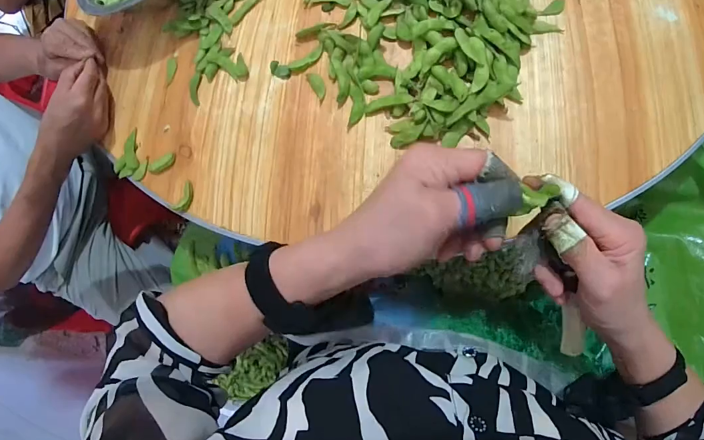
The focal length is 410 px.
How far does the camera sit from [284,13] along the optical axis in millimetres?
397

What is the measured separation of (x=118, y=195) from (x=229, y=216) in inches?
22.25

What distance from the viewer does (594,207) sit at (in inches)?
9.46

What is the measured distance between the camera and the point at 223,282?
27.2cm

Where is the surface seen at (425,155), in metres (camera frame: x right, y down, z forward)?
(0.044, -0.039, 0.242)

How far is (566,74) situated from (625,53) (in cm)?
7.7

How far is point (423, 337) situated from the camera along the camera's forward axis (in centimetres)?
35.3

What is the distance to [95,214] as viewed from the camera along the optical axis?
69.6 centimetres

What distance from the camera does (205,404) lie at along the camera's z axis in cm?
25.5

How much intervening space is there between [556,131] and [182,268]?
1.625 ft

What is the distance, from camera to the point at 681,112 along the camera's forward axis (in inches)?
12.05

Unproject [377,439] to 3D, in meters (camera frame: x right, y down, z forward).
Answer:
(0.009, 0.120, 0.200)

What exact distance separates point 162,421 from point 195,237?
0.37 m

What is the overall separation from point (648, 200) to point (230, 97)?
536 mm

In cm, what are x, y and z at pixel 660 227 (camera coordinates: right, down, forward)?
(40.0, 2.2, 42.6)

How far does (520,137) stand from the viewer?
34.3 centimetres

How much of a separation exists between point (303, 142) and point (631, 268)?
0.982 ft

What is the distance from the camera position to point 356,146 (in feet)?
1.22
